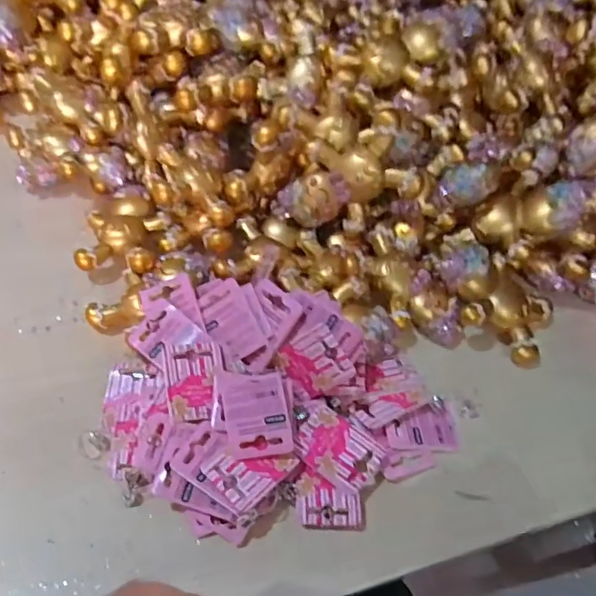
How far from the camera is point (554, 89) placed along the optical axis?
0.609 m

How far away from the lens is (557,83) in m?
0.602

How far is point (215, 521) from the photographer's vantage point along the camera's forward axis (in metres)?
0.365

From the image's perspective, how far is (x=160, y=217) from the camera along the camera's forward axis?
0.528 meters

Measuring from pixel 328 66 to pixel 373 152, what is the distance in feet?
0.373

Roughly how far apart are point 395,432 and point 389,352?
0.071 metres

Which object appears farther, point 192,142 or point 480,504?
point 192,142

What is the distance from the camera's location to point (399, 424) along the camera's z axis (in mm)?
443

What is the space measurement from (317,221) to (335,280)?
5.8 cm

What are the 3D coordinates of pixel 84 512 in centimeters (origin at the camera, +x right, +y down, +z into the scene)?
(-15.7, 15.6, 35.7)

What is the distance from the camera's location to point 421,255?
1.774 feet

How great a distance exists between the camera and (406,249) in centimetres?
53.7

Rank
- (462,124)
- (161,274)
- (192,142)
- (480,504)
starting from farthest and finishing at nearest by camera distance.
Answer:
1. (462,124)
2. (192,142)
3. (161,274)
4. (480,504)

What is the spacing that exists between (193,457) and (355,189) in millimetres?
270

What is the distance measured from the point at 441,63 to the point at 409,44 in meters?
0.042

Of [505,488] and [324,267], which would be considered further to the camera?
[324,267]

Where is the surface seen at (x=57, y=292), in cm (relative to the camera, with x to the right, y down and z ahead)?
(-22.5, -0.5, 48.7)

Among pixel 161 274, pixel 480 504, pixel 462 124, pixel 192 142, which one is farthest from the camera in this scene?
pixel 462 124

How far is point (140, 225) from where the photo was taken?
52.0 cm

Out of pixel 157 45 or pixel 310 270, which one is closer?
pixel 310 270

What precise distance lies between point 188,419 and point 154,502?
0.223ft

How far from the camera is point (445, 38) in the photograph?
0.556 m

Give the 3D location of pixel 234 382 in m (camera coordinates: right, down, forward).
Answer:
(-0.049, 0.065, 0.399)
